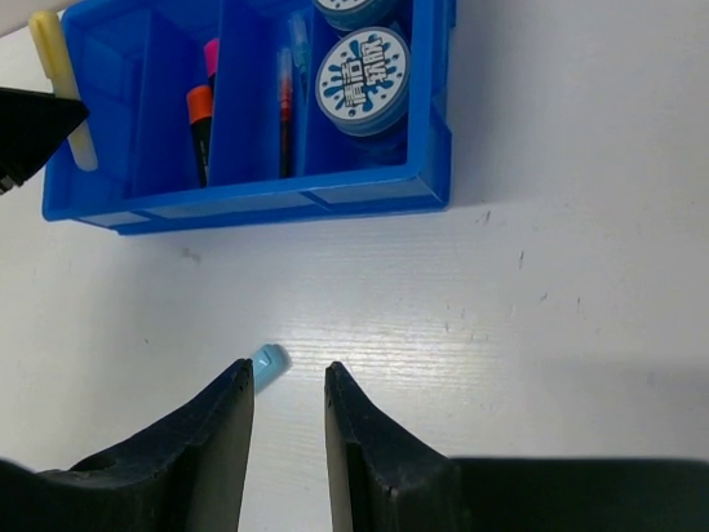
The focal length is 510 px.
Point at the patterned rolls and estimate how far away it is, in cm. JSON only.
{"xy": [363, 80], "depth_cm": 31.5}
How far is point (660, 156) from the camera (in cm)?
29.7
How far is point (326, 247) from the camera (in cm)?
40.2
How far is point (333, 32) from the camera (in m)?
0.37
